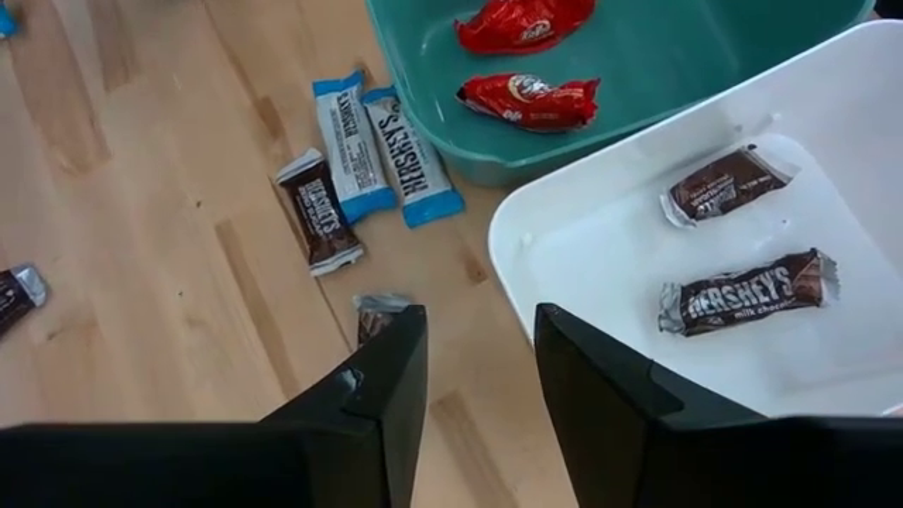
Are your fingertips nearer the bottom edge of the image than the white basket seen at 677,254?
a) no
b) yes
b
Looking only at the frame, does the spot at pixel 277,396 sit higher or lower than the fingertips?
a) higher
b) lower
b
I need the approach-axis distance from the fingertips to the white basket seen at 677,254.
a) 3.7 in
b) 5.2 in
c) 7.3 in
b
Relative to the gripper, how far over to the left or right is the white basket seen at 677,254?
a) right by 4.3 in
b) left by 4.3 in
a
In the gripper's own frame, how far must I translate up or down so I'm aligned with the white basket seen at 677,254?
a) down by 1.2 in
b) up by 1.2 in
a
